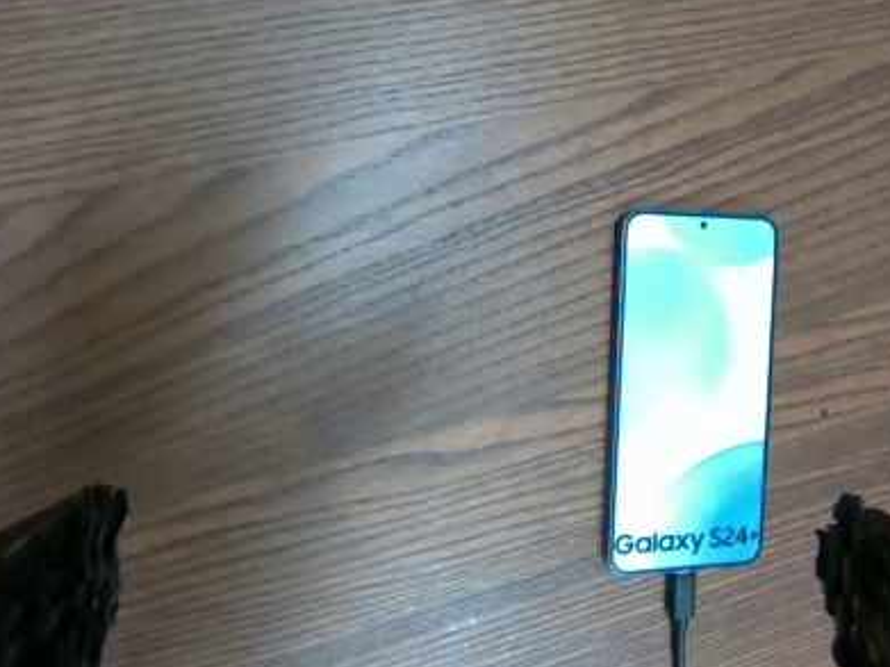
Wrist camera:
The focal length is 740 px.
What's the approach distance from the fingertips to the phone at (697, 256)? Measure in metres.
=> 0.222
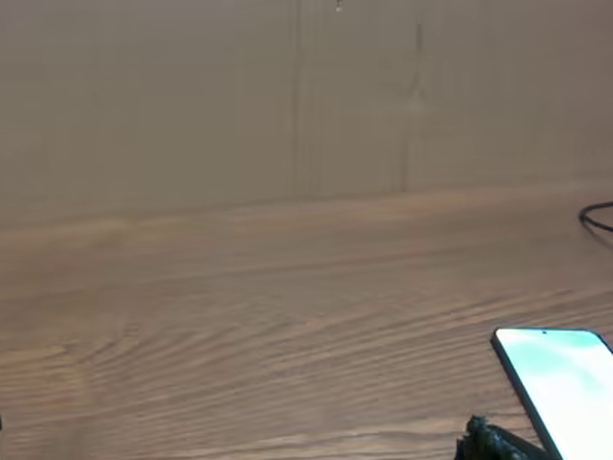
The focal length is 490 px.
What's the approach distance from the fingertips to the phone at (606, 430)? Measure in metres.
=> 0.146
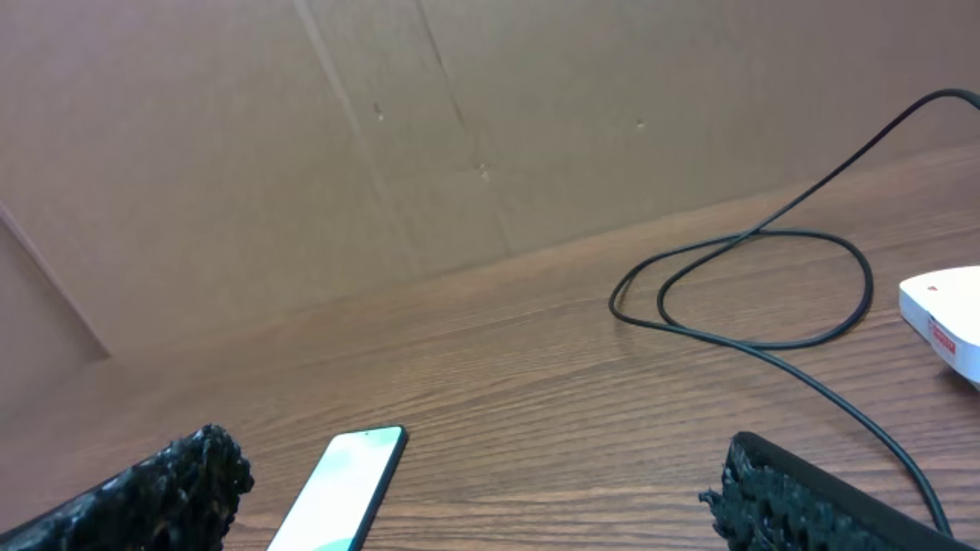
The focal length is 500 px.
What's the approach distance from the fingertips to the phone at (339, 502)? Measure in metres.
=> 0.186
